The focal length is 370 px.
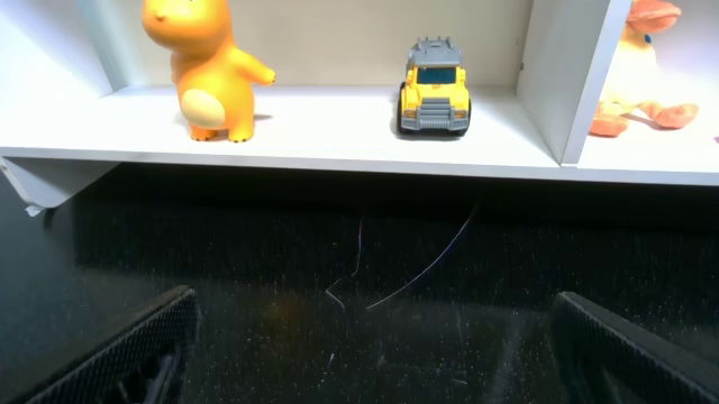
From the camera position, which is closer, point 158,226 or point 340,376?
point 340,376

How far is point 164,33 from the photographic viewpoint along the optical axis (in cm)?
27.5

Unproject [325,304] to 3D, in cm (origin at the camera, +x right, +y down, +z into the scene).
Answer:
(-2.1, 8.3, 29.7)

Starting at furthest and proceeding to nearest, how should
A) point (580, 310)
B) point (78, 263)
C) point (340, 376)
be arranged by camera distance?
point (78, 263), point (340, 376), point (580, 310)

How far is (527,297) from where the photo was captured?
29.4 cm

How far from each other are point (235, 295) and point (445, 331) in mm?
174

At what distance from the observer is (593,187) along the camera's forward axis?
42.1cm

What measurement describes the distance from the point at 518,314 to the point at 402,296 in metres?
0.090

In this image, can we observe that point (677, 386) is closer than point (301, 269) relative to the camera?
Yes

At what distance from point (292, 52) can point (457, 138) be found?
25.3 centimetres

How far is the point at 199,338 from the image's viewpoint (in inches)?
10.83

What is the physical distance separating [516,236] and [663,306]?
0.398 ft

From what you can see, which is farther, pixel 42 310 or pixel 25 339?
pixel 42 310

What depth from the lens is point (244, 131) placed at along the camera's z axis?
334mm

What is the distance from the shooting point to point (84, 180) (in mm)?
462

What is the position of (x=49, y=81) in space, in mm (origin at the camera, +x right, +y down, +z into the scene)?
(-356, -144, 426)

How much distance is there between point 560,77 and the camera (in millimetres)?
289

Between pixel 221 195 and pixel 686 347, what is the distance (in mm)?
449

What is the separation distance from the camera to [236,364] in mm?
256

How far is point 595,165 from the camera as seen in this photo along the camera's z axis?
0.278 metres

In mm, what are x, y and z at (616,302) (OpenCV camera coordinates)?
(210, 79, 286)

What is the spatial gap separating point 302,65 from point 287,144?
0.182m

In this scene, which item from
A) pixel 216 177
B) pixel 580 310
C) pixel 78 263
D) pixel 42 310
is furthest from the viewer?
pixel 216 177
